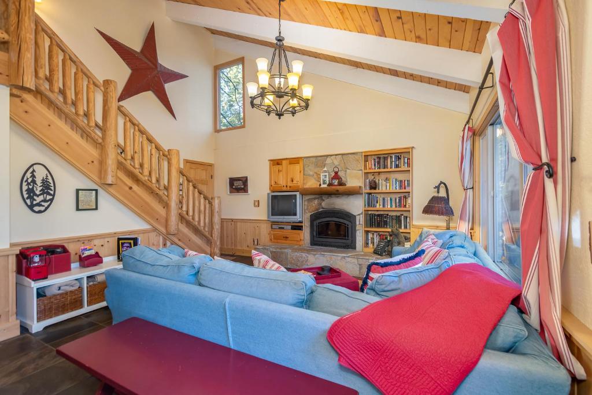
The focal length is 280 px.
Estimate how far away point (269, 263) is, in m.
2.152
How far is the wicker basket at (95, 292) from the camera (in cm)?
337.7
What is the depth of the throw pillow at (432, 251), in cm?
190.8
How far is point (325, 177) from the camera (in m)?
5.613
